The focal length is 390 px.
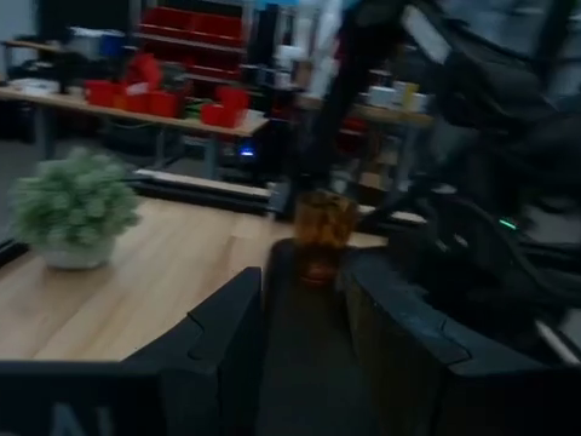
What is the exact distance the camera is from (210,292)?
494 millimetres

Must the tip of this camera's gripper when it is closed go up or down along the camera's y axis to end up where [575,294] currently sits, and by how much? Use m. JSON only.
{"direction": "down", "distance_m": 0.031}

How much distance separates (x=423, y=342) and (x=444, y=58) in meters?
0.361

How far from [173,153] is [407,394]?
11.684ft

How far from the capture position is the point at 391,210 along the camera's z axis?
763mm

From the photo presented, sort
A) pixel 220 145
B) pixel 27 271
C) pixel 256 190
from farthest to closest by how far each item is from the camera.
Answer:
pixel 220 145 → pixel 256 190 → pixel 27 271

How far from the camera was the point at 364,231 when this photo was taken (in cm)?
77.3

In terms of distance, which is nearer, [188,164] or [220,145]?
[220,145]

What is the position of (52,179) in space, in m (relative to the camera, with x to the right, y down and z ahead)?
(-0.269, -0.043, 0.429)

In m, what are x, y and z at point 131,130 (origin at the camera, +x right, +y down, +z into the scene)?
(-1.351, -0.744, 3.267)

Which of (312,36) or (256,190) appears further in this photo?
(312,36)

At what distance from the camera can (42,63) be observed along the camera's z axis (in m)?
2.987

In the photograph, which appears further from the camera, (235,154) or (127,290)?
(235,154)

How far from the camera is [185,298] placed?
474mm

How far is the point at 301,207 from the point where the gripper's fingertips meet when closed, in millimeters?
417

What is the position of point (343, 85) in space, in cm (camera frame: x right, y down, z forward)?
(7.9, -20.0, 59.7)

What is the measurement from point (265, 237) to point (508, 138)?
17.37 inches

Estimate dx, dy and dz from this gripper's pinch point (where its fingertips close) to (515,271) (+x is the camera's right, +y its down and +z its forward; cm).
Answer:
(15.3, 1.8, 17.2)

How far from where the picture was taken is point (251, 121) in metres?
2.529

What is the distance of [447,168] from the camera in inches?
13.85

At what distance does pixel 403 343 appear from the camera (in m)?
0.073

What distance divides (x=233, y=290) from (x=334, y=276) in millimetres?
474

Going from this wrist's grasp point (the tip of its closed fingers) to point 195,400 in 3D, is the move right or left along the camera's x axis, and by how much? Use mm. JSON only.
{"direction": "left", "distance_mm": 17}

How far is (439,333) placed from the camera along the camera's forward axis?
7.0cm

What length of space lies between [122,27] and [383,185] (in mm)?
3079

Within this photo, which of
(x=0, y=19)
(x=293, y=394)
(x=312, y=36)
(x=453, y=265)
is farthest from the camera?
(x=0, y=19)
